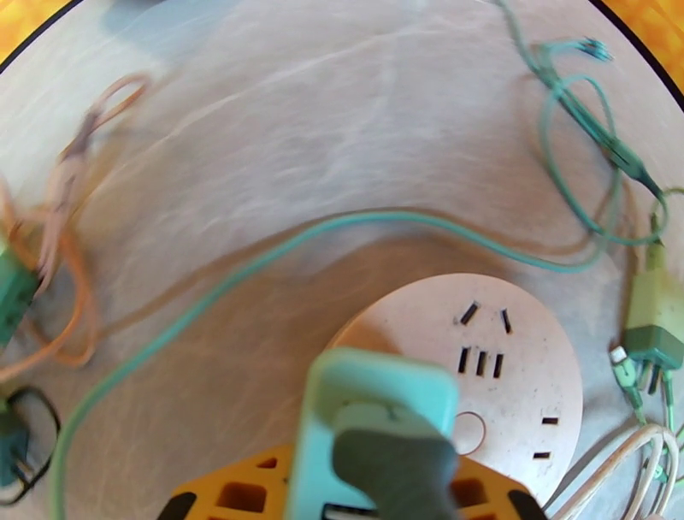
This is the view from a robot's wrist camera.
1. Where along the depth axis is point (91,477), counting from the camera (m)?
0.107
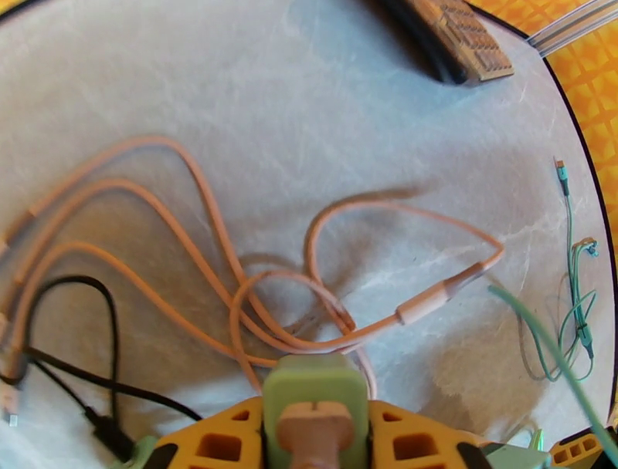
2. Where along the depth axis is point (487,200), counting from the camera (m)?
0.200
